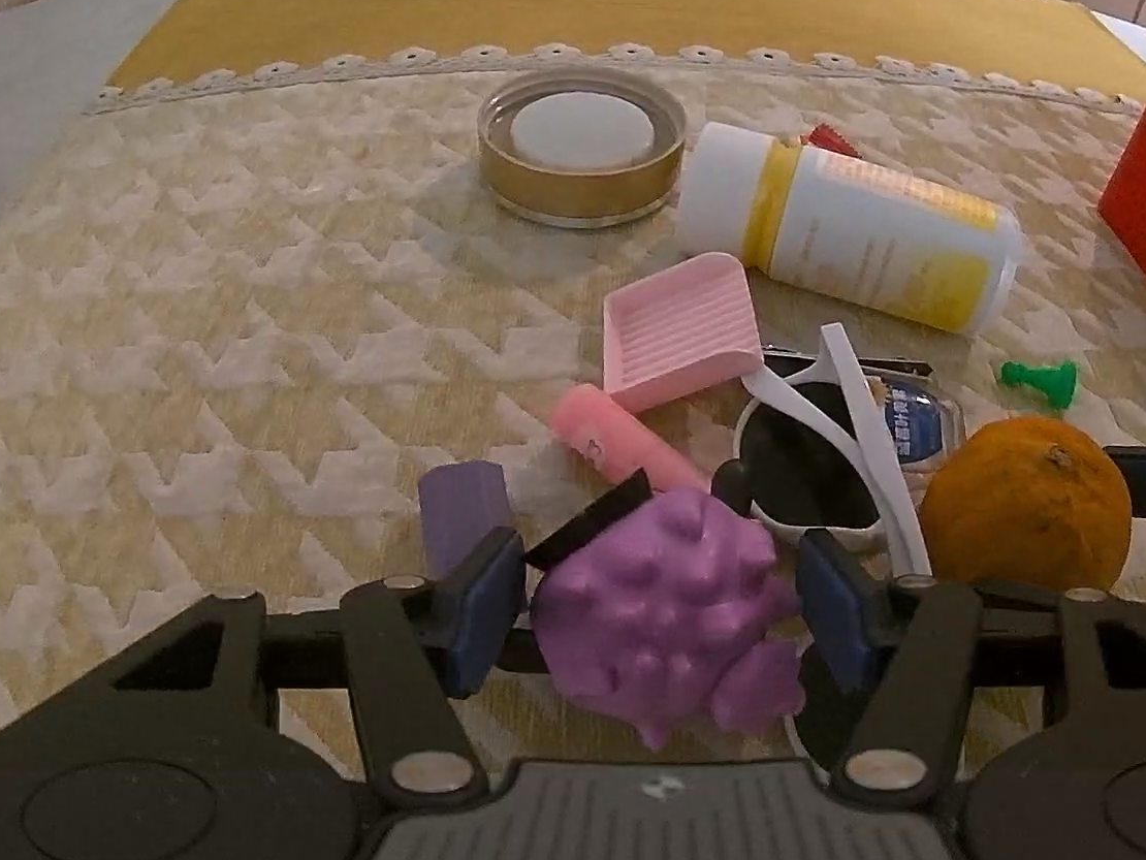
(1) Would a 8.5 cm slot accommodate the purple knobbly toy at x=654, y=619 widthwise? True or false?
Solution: true
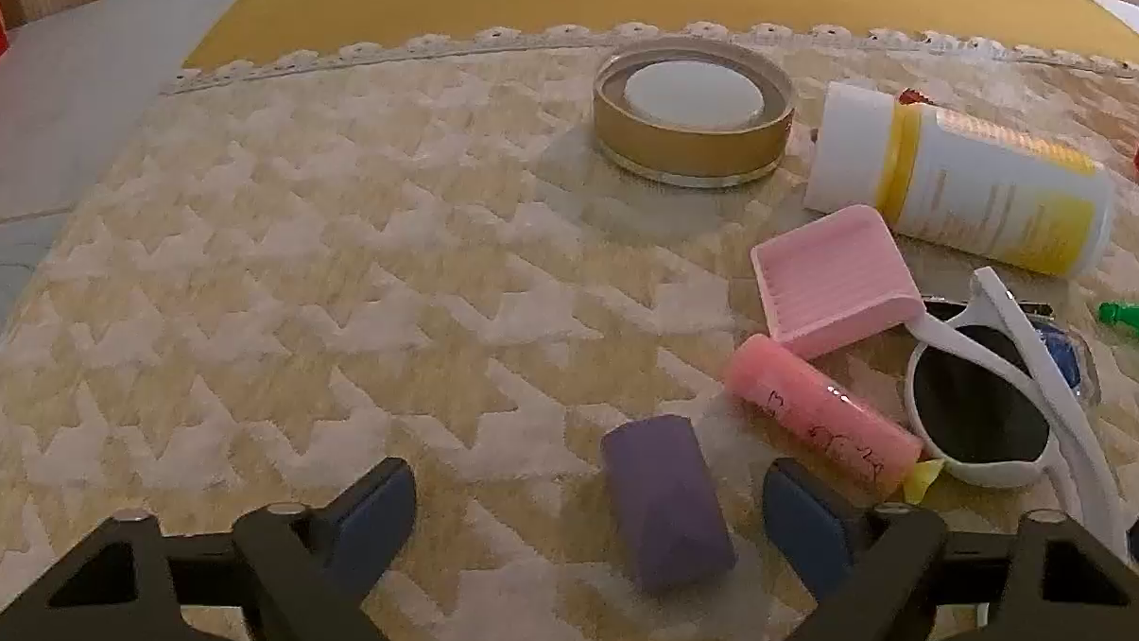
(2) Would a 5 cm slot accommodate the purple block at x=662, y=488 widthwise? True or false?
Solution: true
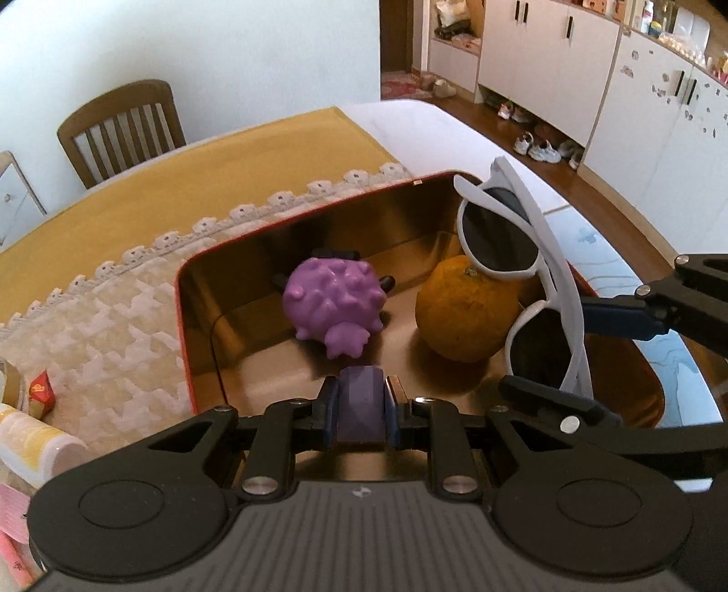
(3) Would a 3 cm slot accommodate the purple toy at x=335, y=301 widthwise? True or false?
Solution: false
